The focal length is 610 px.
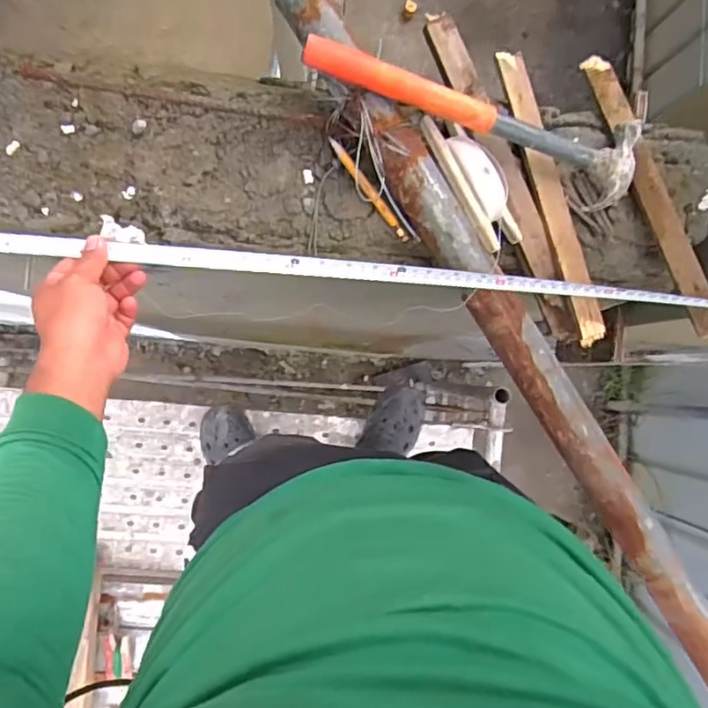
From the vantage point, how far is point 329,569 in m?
0.34

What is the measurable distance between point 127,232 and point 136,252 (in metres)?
0.06

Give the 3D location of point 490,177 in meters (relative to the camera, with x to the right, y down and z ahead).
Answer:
(0.133, -0.171, 0.590)

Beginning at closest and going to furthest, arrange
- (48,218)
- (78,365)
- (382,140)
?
(78,365) < (382,140) < (48,218)

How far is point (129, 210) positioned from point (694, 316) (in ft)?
1.91

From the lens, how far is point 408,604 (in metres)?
0.30

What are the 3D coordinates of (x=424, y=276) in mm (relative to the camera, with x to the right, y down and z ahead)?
(66, -74, 573)

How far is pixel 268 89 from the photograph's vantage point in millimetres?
630

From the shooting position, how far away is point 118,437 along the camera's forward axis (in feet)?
4.71

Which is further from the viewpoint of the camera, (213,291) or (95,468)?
(213,291)

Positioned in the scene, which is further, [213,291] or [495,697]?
[213,291]

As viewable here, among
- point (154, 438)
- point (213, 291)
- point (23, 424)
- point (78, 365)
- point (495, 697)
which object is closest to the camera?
point (495, 697)

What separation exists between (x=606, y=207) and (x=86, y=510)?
0.56 meters

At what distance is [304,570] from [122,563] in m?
1.22

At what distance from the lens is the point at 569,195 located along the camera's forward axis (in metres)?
0.64

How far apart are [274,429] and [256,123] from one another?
93.1 centimetres

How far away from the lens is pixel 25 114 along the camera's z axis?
0.60 meters

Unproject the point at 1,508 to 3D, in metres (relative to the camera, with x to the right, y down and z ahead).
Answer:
(-0.233, 0.102, 0.401)

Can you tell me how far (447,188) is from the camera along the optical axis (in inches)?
23.05

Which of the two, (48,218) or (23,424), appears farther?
(48,218)

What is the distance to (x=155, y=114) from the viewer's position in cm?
61.1

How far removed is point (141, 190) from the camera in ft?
1.99

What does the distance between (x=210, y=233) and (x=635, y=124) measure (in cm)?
45.3
